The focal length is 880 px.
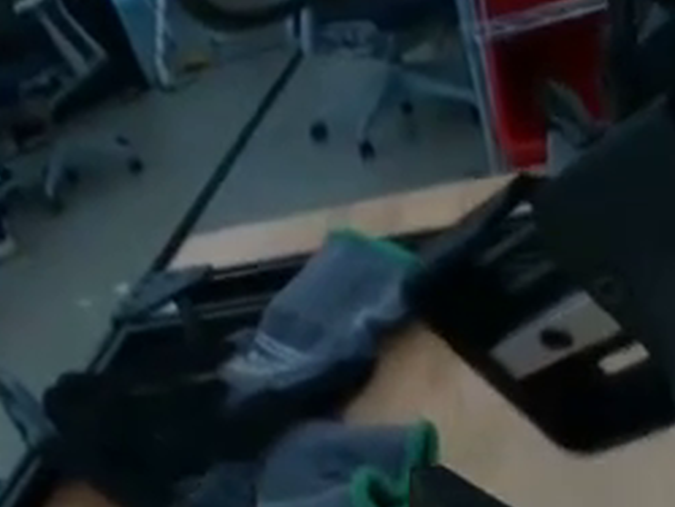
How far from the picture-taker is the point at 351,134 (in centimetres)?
322.0

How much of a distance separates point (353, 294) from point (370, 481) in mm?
163

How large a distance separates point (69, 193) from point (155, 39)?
4.181ft

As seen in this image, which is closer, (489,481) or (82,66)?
(489,481)

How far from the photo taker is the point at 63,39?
356.4cm

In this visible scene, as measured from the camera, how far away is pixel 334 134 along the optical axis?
3247 millimetres

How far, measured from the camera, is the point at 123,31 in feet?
13.332

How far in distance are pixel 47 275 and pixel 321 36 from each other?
122.9cm

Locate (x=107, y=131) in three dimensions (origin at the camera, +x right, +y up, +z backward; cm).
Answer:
(-106.0, 55.3, -402.2)

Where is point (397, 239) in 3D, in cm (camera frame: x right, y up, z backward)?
(3.9, 0.8, -60.2)

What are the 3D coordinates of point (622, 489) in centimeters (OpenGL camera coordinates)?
(12.0, -10.0, -37.4)

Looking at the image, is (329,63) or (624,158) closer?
(624,158)

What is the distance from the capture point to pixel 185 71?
4.768 metres

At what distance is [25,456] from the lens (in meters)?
0.491

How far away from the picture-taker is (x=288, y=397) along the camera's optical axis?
0.446m

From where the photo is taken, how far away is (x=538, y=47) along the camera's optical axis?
5.797ft

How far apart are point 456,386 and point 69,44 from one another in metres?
3.438

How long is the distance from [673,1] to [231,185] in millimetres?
3018

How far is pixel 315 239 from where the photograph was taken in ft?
2.203

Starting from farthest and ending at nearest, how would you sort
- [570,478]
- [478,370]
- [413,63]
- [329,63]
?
[329,63], [413,63], [570,478], [478,370]

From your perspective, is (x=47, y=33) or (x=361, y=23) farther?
(x=47, y=33)

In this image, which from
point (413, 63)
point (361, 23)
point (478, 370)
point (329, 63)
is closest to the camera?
point (478, 370)

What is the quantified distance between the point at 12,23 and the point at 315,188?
158.5 cm
